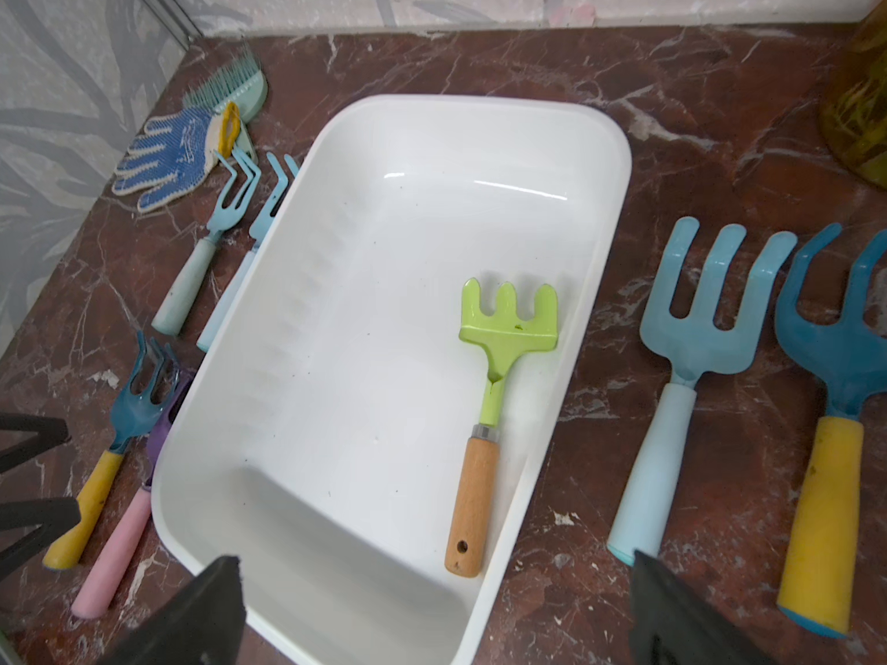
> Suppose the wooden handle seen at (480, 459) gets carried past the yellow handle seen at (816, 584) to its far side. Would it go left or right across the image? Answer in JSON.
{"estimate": "right"}
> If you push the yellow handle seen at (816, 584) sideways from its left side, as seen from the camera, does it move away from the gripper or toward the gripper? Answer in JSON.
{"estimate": "away from the gripper"}
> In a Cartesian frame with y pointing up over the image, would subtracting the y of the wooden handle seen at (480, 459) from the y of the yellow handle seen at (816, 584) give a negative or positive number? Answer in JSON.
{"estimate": "negative"}
